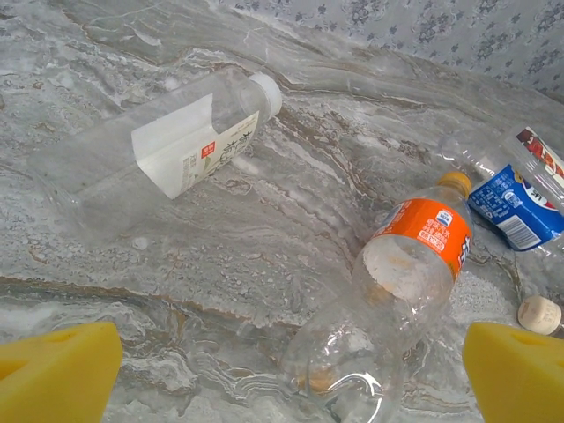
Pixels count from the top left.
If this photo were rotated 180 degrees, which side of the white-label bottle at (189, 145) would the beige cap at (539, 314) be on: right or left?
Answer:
Left.
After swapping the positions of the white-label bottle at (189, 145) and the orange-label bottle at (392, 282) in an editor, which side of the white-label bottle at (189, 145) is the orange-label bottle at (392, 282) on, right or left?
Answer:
Left.
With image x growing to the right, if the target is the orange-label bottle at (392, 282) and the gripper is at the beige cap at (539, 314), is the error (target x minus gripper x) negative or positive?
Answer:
Negative.
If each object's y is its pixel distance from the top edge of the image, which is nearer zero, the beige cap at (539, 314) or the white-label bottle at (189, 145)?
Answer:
The white-label bottle.
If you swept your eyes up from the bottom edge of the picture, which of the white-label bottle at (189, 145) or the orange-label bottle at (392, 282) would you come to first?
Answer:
The orange-label bottle.
